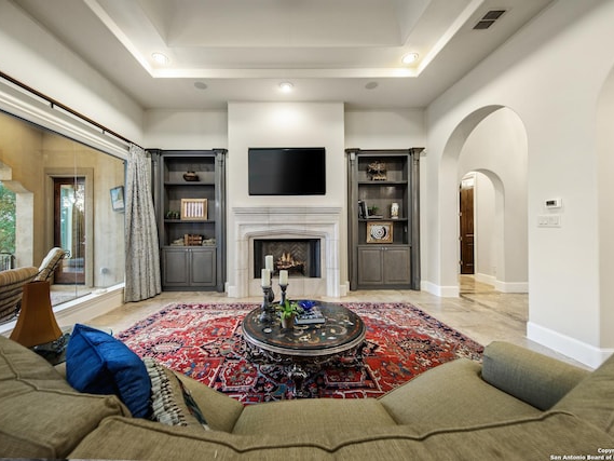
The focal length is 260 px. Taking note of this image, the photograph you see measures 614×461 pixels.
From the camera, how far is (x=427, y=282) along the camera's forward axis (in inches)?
169

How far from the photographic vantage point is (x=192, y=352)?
7.14ft

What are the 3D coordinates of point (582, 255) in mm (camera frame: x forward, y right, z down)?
(2138, 2181, 199)

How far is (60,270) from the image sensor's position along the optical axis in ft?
9.19

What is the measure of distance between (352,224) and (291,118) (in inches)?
77.4

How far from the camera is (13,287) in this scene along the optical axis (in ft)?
7.05

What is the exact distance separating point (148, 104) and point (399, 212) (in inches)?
179

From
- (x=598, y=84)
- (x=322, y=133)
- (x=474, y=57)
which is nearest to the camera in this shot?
(x=598, y=84)

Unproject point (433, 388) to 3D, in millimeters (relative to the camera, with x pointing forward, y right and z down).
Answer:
(1142, 545, 685)

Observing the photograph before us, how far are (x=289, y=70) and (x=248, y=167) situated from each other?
1455 mm

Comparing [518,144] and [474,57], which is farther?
[518,144]

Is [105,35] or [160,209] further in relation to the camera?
[160,209]

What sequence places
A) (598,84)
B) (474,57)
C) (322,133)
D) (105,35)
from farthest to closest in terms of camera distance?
1. (322,133)
2. (474,57)
3. (105,35)
4. (598,84)

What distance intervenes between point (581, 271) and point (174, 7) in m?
4.68

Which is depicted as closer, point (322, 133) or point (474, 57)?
point (474, 57)

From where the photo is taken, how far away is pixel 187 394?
81cm

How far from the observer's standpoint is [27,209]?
2323mm

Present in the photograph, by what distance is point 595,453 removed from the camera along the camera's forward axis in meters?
0.41

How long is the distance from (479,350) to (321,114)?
361 centimetres

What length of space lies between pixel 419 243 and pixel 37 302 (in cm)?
451

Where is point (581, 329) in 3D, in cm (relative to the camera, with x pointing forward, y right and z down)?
(215, 219, 80)

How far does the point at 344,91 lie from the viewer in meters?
3.81

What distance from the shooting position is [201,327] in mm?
2698
